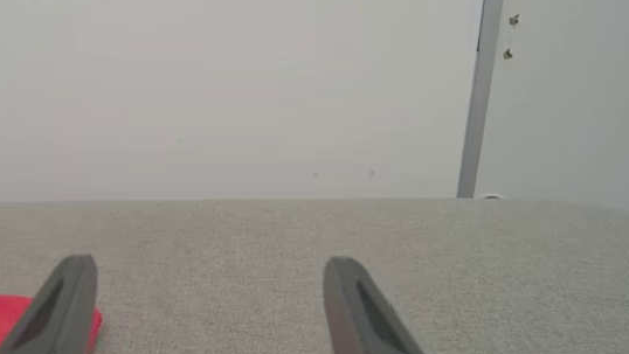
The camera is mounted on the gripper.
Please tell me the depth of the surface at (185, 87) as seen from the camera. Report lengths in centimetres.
63.6

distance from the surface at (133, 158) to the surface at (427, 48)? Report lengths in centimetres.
35.3

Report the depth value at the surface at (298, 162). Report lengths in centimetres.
68.6

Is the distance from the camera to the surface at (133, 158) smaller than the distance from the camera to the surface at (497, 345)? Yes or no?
No

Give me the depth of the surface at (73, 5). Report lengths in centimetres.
58.5

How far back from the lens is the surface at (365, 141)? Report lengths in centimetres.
68.2

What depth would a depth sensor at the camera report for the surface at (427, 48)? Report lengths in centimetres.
64.4

